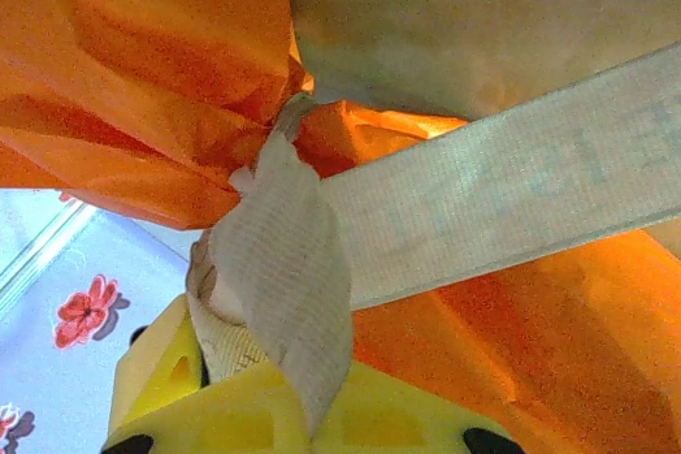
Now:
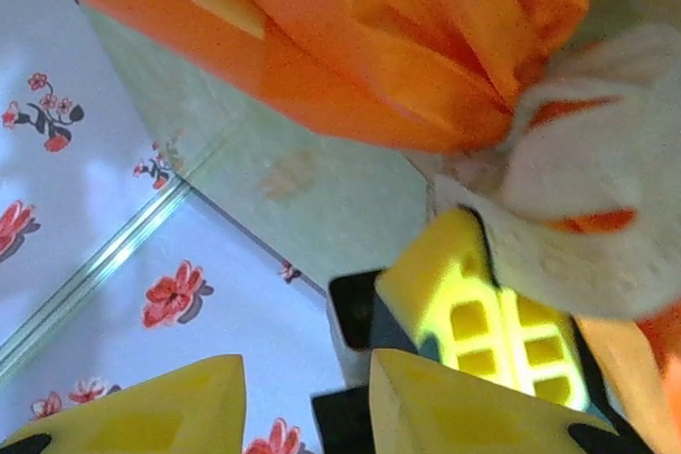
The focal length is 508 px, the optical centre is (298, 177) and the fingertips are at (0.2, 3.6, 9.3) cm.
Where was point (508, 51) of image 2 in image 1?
[190, 138]
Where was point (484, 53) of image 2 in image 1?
[156, 144]
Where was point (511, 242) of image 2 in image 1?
[210, 351]
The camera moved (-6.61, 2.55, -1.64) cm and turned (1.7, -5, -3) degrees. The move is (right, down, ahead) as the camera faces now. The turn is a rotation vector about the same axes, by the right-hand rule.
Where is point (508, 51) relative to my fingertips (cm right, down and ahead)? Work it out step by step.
Same point in image 1: (190, 138)
Lens distortion: small
Without the rotation = (190, 138) rotated by (-1.7, 5, 3) degrees = (238, 149)
Parallax in x = 238 - 508 = -270 px
Pixels from centre = 238 - 298 = -60 px
Depth = (focal length · move right - pixels from centre · move ahead) / parallax = (508 · (-6.61) - (-60) · (-1.64)) / (-270) = (-3357.88 - 98.4) / (-270) = -3456.28 / (-270) = 12.8 cm
Right of the camera = (x - centre x) · depth / focal length = (508 - 298) · 12.8 / 508 = 5.3 cm
Down from the camera = (y - centre y) · depth / focal length = (51 - 177) · 12.8 / 508 = -3.2 cm
Offset = (right, down, depth) - fingertips = (5.3, -3.2, 12.8) - (0.2, 3.6, 9.3) = (5.1, -6.8, 3.5) cm
Would closing now pinch that exact spot? no
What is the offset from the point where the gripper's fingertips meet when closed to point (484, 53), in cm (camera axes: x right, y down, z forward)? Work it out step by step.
Same point in image 1: (156, 144)
Lens distortion: small
Without the rotation = (156, 144) rotated by (-1.7, 5, 3) degrees = (204, 154)
Parallax in x = 204 - 484 = -280 px
Pixels from centre = 204 - 298 = -94 px
Depth = (focal length · move right - pixels from centre · move ahead) / parallax = (508 · (-6.61) - (-94) · (-1.64)) / (-280) = (-3357.88 - 154.16) / (-280) = -3512.04 / (-280) = 12.5 cm
Right of the camera = (x - centre x) · depth / focal length = (484 - 298) · 12.5 / 508 = 4.6 cm
Down from the camera = (y - centre y) · depth / focal length = (53 - 177) · 12.5 / 508 = -3.1 cm
Offset = (right, down, depth) - fingertips = (4.6, -3.1, 12.5) - (0.2, 3.6, 9.3) = (4.4, -6.7, 3.2) cm
Would closing now pinch that exact spot? no
